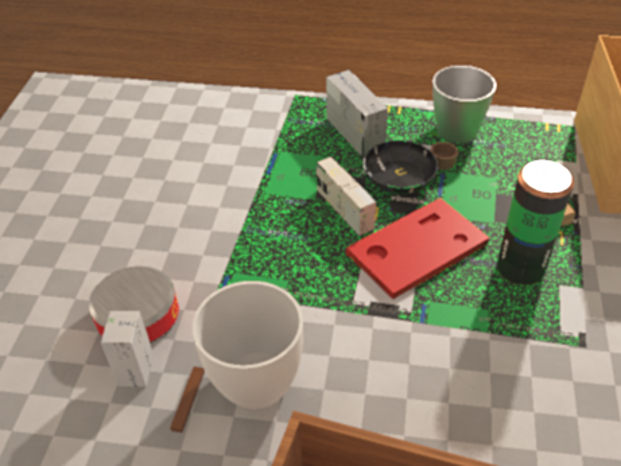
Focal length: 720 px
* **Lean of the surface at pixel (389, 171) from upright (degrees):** 90°
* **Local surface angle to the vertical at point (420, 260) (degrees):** 90°
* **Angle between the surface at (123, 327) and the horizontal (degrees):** 0°
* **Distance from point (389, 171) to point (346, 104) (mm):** 102 millimeters
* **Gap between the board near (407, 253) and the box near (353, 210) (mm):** 12 millimeters
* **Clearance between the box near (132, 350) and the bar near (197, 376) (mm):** 39 millimeters
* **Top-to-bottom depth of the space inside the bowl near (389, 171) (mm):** 21 millimeters
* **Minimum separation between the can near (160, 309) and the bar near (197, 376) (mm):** 52 millimeters
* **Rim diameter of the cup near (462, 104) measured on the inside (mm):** 75 millimeters
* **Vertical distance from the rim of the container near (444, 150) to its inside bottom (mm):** 14 millimeters
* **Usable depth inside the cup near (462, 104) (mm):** 67 millimeters
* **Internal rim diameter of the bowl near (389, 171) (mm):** 88 millimeters
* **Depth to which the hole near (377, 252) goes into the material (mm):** 7 millimeters
